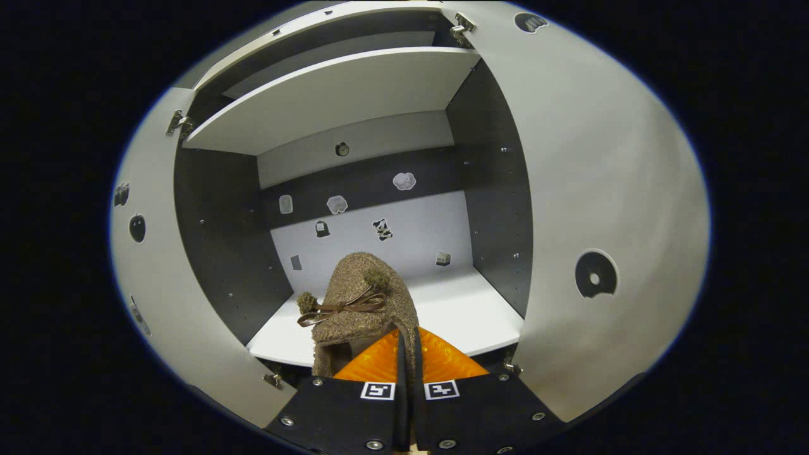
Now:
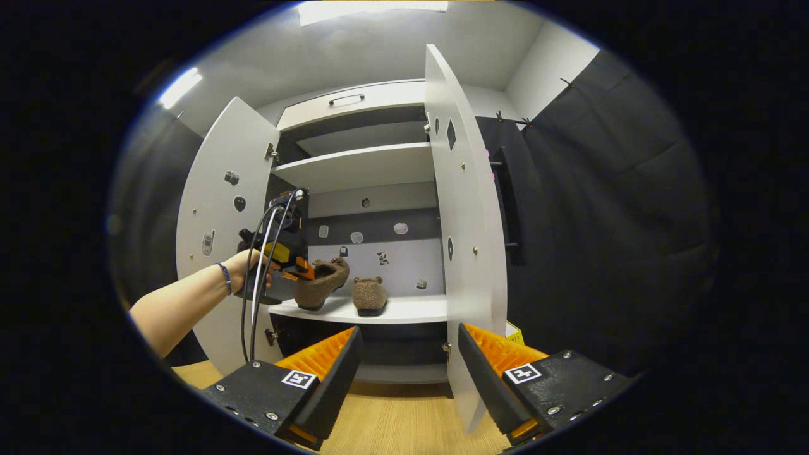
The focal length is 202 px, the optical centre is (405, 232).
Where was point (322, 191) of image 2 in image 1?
[273, 146]
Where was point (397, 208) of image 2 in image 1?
[395, 151]
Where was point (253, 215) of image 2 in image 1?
[165, 236]
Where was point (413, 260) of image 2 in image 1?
[428, 226]
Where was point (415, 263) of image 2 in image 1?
[432, 229]
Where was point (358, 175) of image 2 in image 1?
[321, 108]
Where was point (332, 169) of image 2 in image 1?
[274, 106]
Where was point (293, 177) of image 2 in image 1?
[219, 140]
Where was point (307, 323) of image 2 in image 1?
hidden
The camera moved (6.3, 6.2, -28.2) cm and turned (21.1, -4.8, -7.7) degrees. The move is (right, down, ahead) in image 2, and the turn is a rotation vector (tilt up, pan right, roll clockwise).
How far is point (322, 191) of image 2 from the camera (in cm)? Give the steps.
Same point in image 1: (273, 146)
Lens distortion: too large to triangulate
Estimated depth: about 81.1 cm
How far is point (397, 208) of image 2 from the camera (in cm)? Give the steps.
Same point in image 1: (395, 151)
Lens distortion: too large to triangulate
Estimated depth: about 79.1 cm
